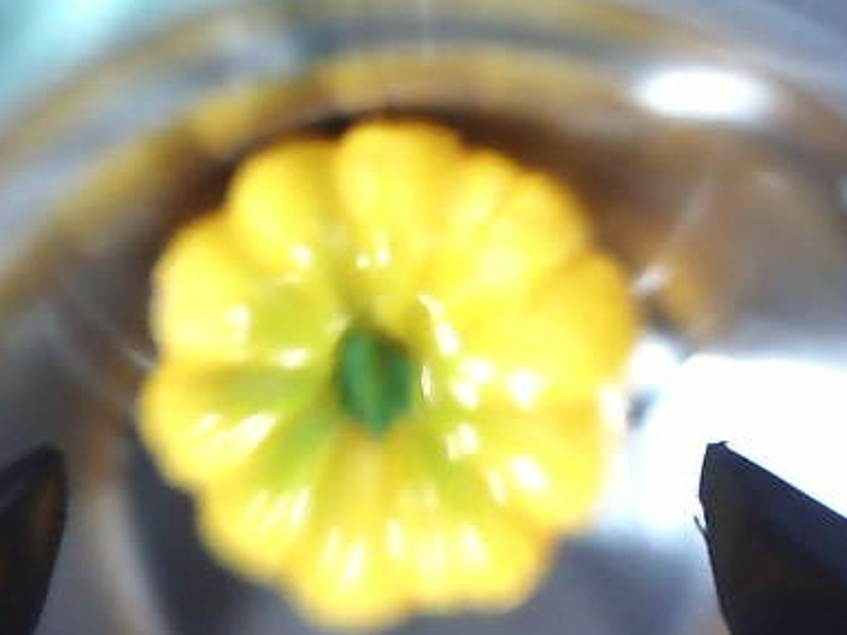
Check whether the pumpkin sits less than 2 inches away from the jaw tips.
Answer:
yes
